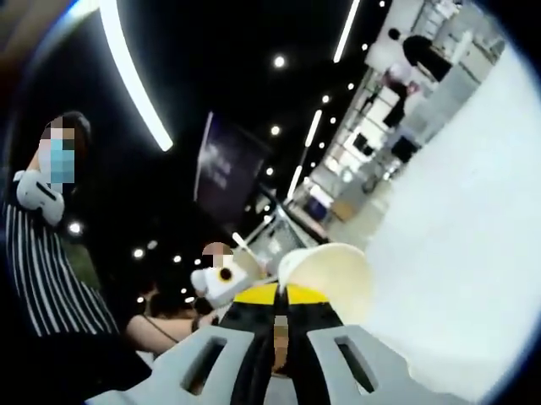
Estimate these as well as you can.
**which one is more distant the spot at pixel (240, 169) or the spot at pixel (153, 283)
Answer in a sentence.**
Between the spot at pixel (240, 169) and the spot at pixel (153, 283), the greater distance from the camera belongs to the spot at pixel (153, 283).

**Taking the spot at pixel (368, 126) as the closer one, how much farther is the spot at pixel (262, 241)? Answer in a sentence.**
Depth-wise, the spot at pixel (262, 241) exceeds the spot at pixel (368, 126) by 1.50 meters.

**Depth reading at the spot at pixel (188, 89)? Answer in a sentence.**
The distance between the lens and the spot at pixel (188, 89) is 1.65 meters.

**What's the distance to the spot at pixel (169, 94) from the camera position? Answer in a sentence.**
The estimated depth of the spot at pixel (169, 94) from the camera is 1.50 meters.

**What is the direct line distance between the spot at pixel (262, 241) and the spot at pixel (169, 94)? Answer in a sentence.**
A string stretched from the spot at pixel (262, 241) to the spot at pixel (169, 94) would measure 5.87 meters.

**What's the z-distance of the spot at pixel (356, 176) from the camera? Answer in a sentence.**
The distance between the lens and the spot at pixel (356, 176) is 5.60 meters.

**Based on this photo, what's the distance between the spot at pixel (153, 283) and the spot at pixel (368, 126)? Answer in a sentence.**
The vector from the spot at pixel (153, 283) to the spot at pixel (368, 126) has a length of 7.88 meters.

